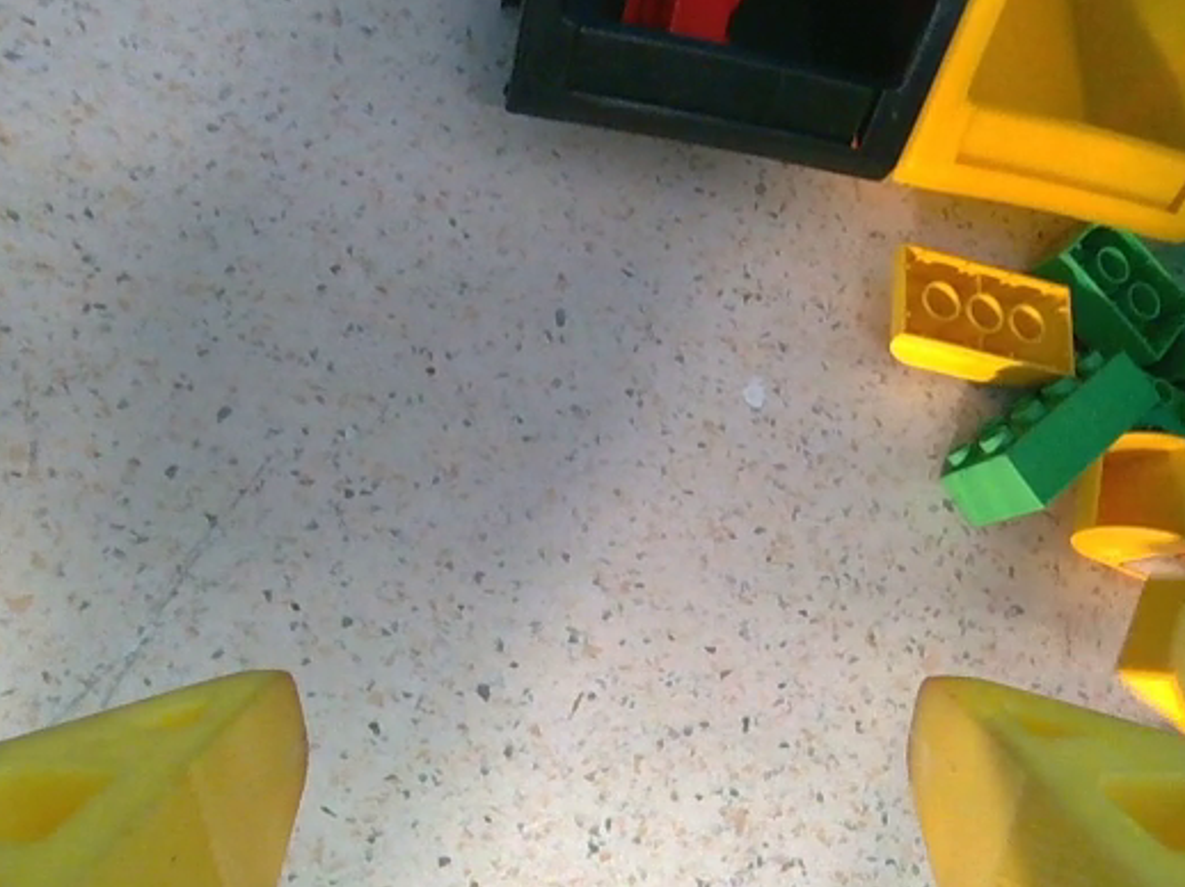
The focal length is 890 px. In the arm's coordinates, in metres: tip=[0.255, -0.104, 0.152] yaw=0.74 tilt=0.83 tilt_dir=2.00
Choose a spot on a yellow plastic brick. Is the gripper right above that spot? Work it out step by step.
Yellow plastic brick: pixel (975, 323)
Where the gripper would land: (425, 697)
Offset right in the image ~ 0.159 m
Offset up in the image ~ 0.112 m
Image right, in the arm's axes = (cos(yaw), sin(yaw)) = (cos(0.74), sin(0.74)) = (0.738, 0.674)
Image up, in the arm's axes = (-sin(yaw), cos(yaw)) = (-0.674, 0.738)
Move = offset right * image right + offset up * image up = 0.159 * (0.738, 0.674) + 0.112 * (-0.674, 0.738) = (0.042, 0.190) m
Goal = tip + move = (0.255, -0.104) + (0.042, 0.190) = (0.297, 0.086) m
Length of the move = sqrt(0.042**2 + 0.190**2) = 0.195 m
Lined up (within 0.02 m)? 0.195 >= 0.02, so no
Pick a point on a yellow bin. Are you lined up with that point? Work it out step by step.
Yellow bin: pixel (1138, 37)
Where the gripper would land: (425, 697)
Offset right in the image ~ 0.239 m
Offset up in the image ~ 0.231 m
Image right, in the arm's axes = (cos(yaw), sin(yaw)) = (cos(0.74), sin(0.74)) = (0.738, 0.674)
Image up, in the arm's axes = (-sin(yaw), cos(yaw)) = (-0.674, 0.738)
Move = offset right * image right + offset up * image up = 0.239 * (0.738, 0.674) + 0.231 * (-0.674, 0.738) = (0.021, 0.332) m
Goal = tip + move = (0.255, -0.104) + (0.021, 0.332) = (0.276, 0.228) m
Length of the move = sqrt(0.021**2 + 0.332**2) = 0.333 m
Lined up (within 0.02 m)? 0.333 >= 0.02, so no
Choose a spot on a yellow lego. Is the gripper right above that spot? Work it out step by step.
Yellow lego: pixel (1170, 510)
Where the gripper would land: (425, 697)
Offset right in the image ~ 0.208 m
Offset up in the image ~ 0.053 m
Image right, in the arm's axes = (cos(yaw), sin(yaw)) = (cos(0.74), sin(0.74)) = (0.738, 0.674)
Image up, in the arm's axes = (-sin(yaw), cos(yaw)) = (-0.674, 0.738)
Move = offset right * image right + offset up * image up = 0.208 * (0.738, 0.674) + 0.053 * (-0.674, 0.738) = (0.118, 0.179) m
Goal = tip + move = (0.255, -0.104) + (0.118, 0.179) = (0.373, 0.075) m
Length of the move = sqrt(0.118**2 + 0.179**2) = 0.214 m
Lined up (within 0.02 m)? 0.214 >= 0.02, so no
